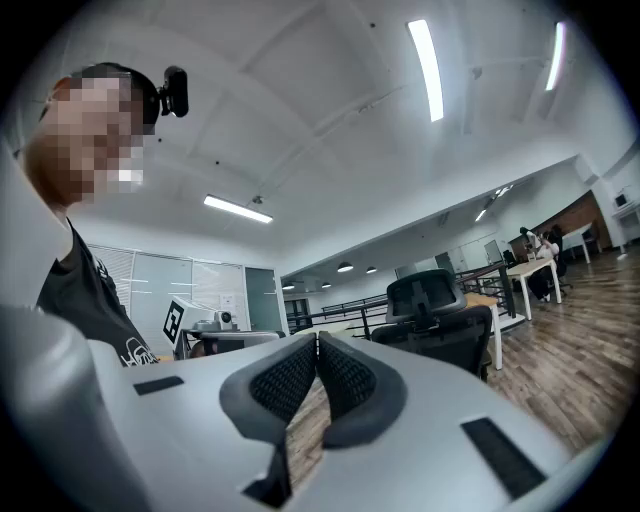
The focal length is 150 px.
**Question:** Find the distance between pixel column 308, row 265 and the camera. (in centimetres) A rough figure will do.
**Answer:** I'd say 400 centimetres.

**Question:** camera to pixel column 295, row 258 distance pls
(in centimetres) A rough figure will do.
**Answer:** Close to 438 centimetres.

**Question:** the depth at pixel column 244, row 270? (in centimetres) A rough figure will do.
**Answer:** 366 centimetres from the camera.

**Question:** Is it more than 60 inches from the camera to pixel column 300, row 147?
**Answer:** yes

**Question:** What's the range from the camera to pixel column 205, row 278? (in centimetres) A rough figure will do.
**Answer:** Close to 288 centimetres.

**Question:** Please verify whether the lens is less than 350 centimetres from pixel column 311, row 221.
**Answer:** no

